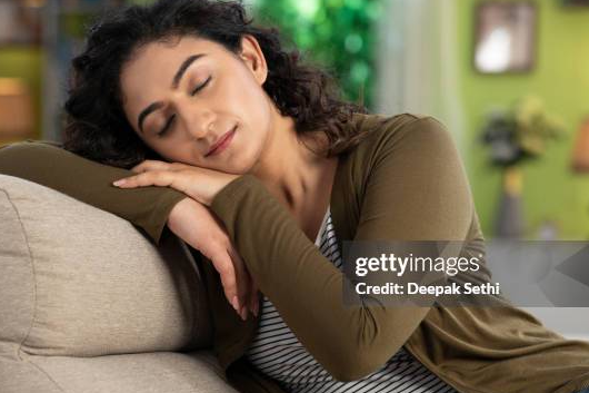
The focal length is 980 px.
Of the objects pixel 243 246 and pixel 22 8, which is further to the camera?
pixel 22 8

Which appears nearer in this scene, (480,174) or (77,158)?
(77,158)

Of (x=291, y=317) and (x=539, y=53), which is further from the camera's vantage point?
(x=539, y=53)

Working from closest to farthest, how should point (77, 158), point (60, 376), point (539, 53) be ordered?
point (60, 376) → point (77, 158) → point (539, 53)

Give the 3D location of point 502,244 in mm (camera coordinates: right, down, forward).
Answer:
(1143, 262, 5391)

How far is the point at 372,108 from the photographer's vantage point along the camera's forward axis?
18.5 ft

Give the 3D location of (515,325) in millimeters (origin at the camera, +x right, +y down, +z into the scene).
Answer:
(358, 209, 1595)

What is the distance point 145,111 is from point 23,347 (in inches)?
17.6

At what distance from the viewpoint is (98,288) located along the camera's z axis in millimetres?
1412

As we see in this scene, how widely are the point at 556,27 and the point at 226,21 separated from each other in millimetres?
4614

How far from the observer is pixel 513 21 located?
597 cm

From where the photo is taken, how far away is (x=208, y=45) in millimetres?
1627

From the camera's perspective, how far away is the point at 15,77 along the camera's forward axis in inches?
252

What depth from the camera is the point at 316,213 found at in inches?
63.9

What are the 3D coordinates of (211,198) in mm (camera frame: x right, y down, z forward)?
(-127, 3, 1503)

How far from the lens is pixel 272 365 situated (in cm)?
160

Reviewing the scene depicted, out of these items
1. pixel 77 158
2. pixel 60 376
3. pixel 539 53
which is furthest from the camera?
pixel 539 53

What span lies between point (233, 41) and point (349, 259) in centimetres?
47

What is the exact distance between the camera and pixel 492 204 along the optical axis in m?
5.94

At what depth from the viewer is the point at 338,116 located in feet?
5.47

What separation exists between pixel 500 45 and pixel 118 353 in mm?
4911

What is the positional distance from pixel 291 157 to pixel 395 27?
409cm

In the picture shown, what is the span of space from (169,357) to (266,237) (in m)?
0.28
